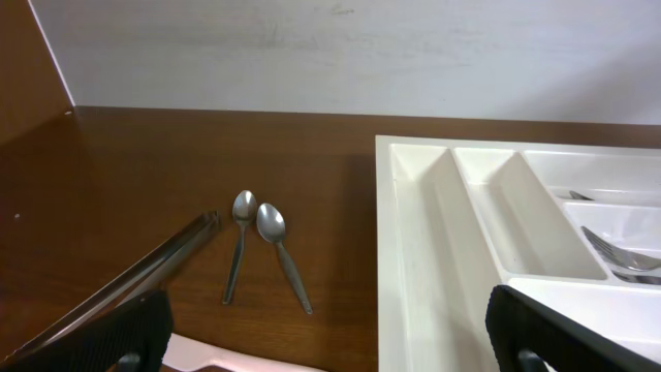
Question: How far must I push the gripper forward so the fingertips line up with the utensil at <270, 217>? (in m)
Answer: Approximately 0.227 m

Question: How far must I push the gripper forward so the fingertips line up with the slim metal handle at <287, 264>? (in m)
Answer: Approximately 0.187 m

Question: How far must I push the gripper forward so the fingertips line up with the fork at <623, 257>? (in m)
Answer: Approximately 0.192 m

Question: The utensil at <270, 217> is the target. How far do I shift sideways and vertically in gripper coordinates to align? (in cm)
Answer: Left by 6.4 cm, then down by 10.9 cm

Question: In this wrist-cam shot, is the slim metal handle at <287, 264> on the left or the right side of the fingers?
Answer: Left

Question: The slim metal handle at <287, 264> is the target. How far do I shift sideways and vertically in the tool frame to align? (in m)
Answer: Left by 0.042 m, then down by 0.137 m

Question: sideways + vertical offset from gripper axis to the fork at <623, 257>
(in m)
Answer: Right by 0.286 m, then down by 0.134 m

